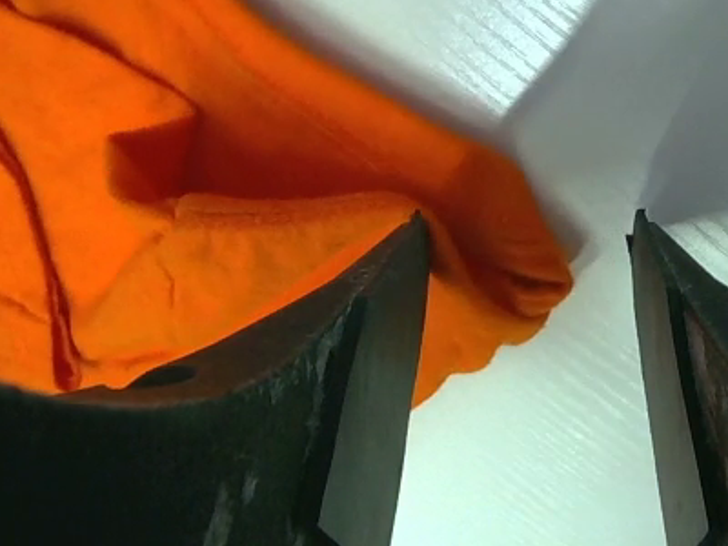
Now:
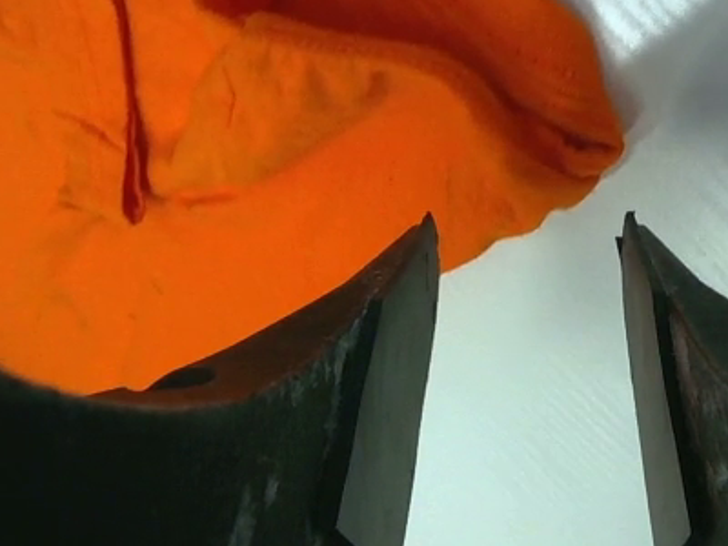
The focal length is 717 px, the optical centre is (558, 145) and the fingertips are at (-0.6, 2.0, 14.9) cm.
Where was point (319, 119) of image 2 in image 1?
[272, 289]
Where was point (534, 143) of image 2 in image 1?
[483, 285]
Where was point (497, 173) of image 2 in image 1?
[448, 315]
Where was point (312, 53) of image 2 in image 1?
[256, 231]
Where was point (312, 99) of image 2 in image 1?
[262, 274]
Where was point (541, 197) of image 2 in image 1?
[492, 335]
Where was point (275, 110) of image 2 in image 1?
[224, 286]
